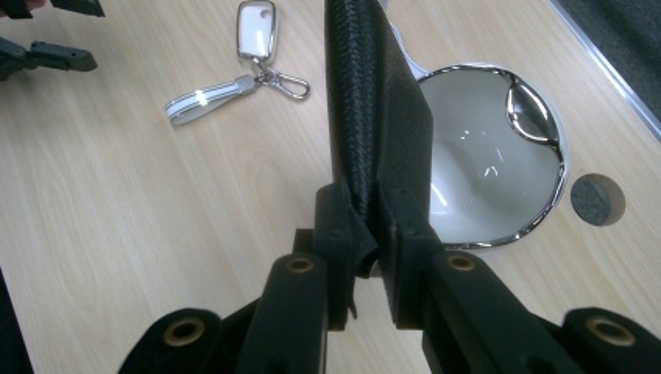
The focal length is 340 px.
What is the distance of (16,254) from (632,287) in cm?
54.8

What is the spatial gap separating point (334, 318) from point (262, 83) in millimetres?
293

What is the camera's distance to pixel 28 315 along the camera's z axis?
0.976 feet

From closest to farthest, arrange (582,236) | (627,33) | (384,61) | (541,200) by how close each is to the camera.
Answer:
(384,61) → (541,200) → (582,236) → (627,33)

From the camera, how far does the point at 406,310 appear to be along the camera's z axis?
82 millimetres

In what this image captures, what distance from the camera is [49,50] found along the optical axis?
27.6cm

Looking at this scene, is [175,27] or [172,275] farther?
[175,27]

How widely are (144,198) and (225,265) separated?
0.334 feet

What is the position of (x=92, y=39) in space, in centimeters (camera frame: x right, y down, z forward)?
(-25.0, -15.8, 35.5)

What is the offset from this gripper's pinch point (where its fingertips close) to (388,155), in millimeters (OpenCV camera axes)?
(15, -21, 21)

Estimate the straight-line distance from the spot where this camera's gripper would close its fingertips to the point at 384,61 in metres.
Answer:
0.063

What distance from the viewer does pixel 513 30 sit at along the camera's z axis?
341mm

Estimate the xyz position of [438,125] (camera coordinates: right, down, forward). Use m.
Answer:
(0.093, -0.053, 0.287)

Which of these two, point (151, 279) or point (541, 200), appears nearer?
point (541, 200)

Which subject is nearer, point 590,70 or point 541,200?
point 541,200

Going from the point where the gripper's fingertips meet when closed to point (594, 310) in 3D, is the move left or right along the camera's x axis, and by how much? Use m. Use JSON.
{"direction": "right", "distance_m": 0.039}

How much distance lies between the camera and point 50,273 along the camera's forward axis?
0.304m

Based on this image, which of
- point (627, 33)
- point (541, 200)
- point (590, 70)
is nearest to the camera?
point (541, 200)

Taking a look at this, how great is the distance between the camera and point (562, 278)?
0.290 meters

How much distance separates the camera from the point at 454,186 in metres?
0.299

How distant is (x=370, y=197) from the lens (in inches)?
4.25

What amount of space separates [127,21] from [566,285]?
503 mm

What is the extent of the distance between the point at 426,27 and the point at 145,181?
31.8 centimetres

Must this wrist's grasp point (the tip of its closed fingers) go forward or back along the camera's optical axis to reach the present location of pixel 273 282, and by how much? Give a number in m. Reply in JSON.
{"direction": "back", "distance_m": 0.045}

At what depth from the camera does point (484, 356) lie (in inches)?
2.00

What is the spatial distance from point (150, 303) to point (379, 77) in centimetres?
28.5

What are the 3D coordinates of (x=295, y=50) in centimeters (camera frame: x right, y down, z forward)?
(-3.4, -14.1, 34.5)
